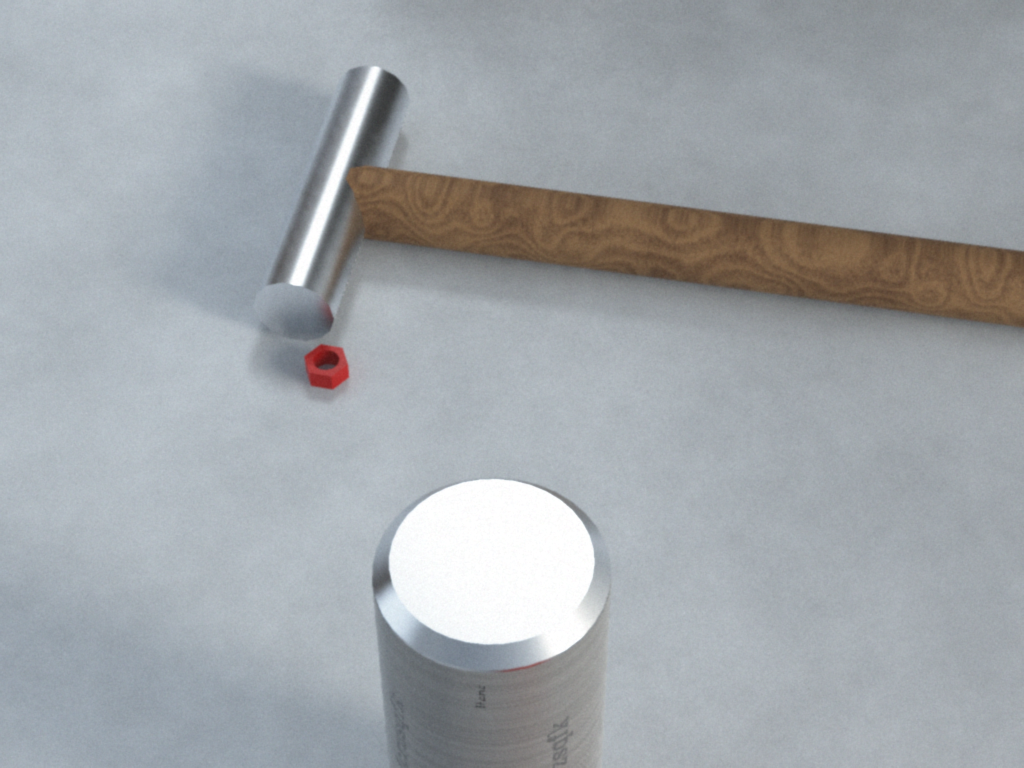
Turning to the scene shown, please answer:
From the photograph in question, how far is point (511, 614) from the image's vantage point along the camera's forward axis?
0.45 meters

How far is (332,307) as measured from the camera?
2.199 feet

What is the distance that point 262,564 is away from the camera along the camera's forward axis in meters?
0.62

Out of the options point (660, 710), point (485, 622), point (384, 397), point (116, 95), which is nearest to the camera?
point (485, 622)

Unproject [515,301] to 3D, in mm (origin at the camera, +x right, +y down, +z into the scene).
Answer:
(1, -28, 694)

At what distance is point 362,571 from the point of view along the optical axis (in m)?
0.62

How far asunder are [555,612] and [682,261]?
258 mm

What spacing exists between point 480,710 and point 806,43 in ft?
1.33

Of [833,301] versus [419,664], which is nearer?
[419,664]

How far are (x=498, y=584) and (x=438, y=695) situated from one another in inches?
1.10

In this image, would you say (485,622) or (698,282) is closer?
(485,622)

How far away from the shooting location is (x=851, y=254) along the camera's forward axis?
2.212 feet

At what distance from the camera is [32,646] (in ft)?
1.98

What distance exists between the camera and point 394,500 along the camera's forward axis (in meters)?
0.64

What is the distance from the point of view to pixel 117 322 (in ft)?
2.26

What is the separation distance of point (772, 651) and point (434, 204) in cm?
19.4

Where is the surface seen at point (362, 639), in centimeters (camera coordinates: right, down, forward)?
(-4.4, 7.4, 60.4)

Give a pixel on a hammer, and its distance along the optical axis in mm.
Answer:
[589,234], 685 mm
